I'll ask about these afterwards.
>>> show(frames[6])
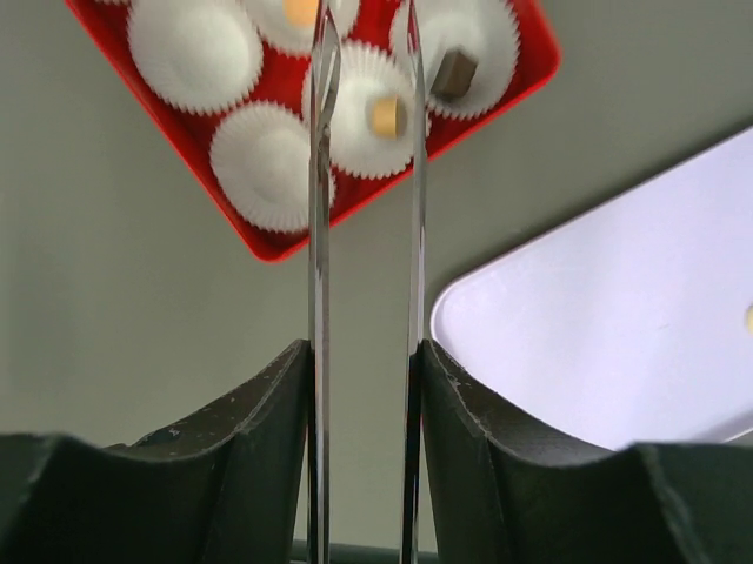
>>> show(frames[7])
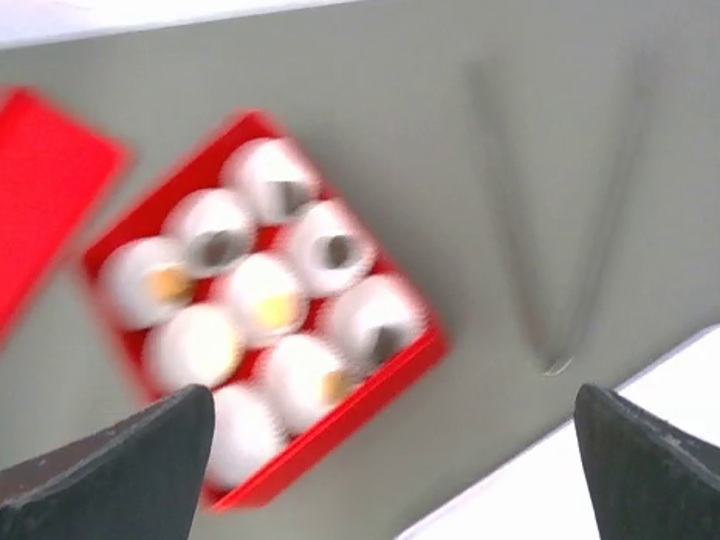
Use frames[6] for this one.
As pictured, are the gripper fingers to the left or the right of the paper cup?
right
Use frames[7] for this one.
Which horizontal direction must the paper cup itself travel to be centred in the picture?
right
